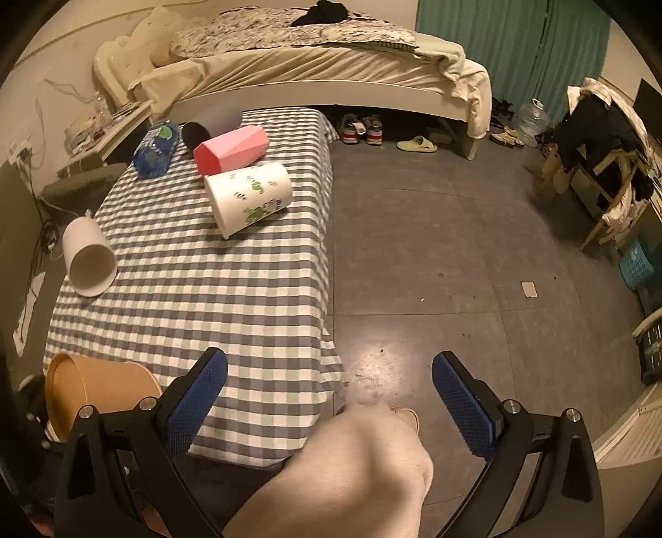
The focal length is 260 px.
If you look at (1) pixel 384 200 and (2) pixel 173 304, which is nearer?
(2) pixel 173 304

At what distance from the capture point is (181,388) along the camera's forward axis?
73 millimetres

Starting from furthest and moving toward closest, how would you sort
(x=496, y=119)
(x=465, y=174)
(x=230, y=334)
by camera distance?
1. (x=496, y=119)
2. (x=465, y=174)
3. (x=230, y=334)

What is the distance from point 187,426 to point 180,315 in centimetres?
18.0

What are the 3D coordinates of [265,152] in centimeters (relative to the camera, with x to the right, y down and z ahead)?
(-9.8, -18.8, 33.9)

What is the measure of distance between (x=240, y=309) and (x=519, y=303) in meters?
0.999

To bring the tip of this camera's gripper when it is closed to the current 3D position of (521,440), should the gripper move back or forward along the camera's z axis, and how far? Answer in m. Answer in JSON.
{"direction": "back", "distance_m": 0.083}

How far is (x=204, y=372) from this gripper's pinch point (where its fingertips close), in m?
0.066

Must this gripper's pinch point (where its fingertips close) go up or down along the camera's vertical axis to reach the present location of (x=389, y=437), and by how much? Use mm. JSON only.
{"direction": "down", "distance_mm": 80}

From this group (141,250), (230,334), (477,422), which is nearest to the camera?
(477,422)

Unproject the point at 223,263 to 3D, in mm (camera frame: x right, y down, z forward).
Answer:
(-111, -15, 248)

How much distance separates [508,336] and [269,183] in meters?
0.903

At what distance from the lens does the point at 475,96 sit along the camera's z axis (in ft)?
2.939

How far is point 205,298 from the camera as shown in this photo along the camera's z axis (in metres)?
0.227

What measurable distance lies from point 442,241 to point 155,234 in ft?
3.128

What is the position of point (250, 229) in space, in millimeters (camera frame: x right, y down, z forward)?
(-88, -54, 270)

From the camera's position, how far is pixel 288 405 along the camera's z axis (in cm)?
18.0

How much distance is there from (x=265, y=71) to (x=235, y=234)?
113.5cm

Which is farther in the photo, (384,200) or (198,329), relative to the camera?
(384,200)

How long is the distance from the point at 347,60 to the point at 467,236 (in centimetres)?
97.5

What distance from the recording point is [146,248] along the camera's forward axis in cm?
25.9

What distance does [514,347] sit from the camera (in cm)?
70.8

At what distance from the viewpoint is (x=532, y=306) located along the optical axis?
0.785 metres

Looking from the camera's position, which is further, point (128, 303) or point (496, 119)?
point (496, 119)

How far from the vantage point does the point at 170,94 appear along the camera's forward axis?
876 mm

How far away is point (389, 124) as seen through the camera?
1403mm

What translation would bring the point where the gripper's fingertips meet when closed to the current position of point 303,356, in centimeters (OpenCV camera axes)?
(-2.3, 2.8, 7.1)
